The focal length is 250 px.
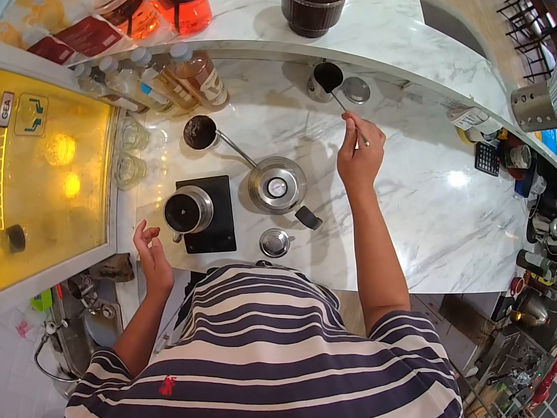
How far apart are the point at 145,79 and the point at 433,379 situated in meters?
0.658

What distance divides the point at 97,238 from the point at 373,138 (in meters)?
0.648

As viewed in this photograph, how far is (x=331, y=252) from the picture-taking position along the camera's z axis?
0.600m

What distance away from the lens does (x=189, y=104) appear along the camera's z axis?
53.9cm

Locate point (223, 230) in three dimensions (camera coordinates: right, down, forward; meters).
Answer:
(-0.128, 0.050, 0.563)

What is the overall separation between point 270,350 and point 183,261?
0.434m

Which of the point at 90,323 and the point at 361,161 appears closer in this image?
the point at 361,161

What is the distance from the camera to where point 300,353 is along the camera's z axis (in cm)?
23.0

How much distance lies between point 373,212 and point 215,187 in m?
0.348

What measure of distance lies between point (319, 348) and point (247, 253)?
14.95 inches

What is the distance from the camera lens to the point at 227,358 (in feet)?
0.719

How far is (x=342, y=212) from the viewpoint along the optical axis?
0.588 meters

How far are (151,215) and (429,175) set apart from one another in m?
0.755

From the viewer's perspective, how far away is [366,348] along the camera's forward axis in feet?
0.826

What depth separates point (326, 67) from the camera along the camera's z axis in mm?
462

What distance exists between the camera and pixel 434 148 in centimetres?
57.1

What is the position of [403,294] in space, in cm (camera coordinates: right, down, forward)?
(22.1, 14.4, 36.8)

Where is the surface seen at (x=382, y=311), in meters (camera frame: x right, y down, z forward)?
(0.184, 0.174, 0.373)

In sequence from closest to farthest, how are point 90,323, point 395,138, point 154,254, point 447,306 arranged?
1. point 154,254
2. point 395,138
3. point 90,323
4. point 447,306

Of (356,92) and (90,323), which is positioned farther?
(90,323)

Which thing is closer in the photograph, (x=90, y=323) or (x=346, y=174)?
(x=346, y=174)

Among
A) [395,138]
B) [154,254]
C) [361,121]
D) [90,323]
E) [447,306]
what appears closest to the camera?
[361,121]

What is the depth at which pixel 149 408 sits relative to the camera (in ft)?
0.484
